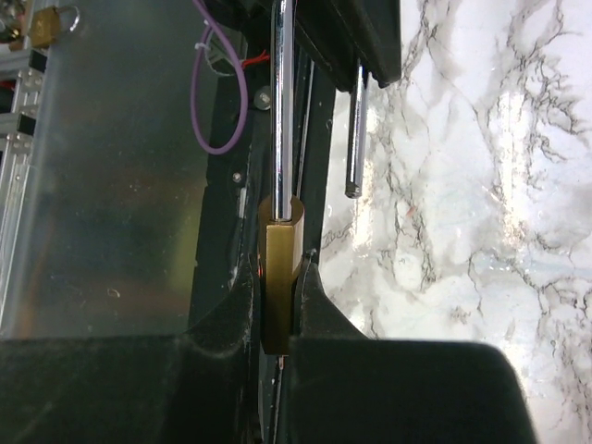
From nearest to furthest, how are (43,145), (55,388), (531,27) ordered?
(55,388)
(531,27)
(43,145)

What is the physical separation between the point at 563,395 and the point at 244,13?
0.450 metres

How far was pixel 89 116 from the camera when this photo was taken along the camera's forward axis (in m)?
0.574

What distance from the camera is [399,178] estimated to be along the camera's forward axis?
36.8cm

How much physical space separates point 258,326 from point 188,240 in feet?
1.310

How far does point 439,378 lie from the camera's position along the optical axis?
3.2 cm

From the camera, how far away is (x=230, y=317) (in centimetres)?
9.0

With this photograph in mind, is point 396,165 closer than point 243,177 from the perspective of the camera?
Yes

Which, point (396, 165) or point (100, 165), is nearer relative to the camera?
point (396, 165)

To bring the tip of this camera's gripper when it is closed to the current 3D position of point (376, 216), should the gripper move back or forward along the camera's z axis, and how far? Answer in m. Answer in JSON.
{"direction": "forward", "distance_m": 0.223}

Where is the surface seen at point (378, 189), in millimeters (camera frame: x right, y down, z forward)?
(83, -36, 375)

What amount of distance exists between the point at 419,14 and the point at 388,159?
6.31 inches

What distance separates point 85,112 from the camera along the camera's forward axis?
0.580m

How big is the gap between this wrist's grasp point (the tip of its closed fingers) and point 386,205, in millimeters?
243

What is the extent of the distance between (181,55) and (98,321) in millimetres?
392

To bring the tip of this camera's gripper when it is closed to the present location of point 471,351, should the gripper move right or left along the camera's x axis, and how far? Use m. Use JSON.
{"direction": "right", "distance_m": 0.022}

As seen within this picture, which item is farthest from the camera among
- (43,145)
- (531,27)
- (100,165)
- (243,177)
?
(43,145)

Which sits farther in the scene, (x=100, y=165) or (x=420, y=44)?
(x=100, y=165)

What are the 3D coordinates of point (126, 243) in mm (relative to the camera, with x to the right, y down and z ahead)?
(-240, 28, 504)

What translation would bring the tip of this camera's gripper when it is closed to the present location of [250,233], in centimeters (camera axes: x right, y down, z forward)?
(-5.0, -0.8, 27.7)

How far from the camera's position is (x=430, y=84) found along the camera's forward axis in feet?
1.205

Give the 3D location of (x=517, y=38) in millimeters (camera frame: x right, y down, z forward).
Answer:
(208, -176, 340)

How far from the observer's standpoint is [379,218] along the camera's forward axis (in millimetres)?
370

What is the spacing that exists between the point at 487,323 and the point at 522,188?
0.408 ft

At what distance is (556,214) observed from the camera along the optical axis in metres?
0.310

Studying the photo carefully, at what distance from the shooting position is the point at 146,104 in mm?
525

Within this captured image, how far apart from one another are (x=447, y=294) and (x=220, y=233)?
26.2cm
